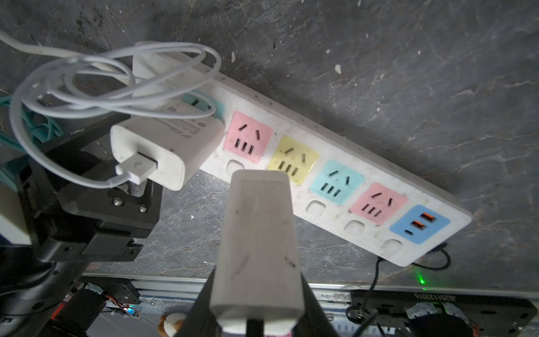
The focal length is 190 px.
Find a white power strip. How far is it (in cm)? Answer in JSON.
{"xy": [362, 198], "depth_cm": 16.8}
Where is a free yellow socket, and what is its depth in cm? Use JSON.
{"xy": [294, 158], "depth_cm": 16.3}
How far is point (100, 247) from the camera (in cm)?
13.5
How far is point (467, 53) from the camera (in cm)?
13.1
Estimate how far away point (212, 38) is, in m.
0.152
